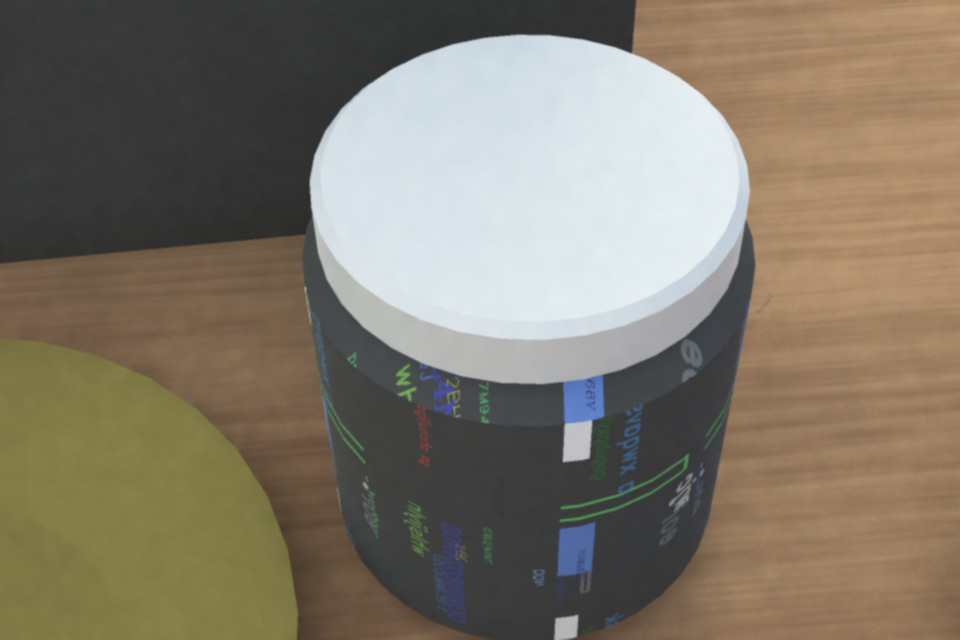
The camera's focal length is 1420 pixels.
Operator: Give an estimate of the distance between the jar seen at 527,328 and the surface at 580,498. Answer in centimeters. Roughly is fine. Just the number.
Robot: 4
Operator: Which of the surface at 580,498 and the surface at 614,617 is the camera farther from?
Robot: surface at 614,617
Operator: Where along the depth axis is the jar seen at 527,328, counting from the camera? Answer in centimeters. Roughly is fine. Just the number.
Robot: 22
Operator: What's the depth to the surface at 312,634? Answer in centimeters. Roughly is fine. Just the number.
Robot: 30
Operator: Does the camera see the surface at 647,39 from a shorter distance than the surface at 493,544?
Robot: No
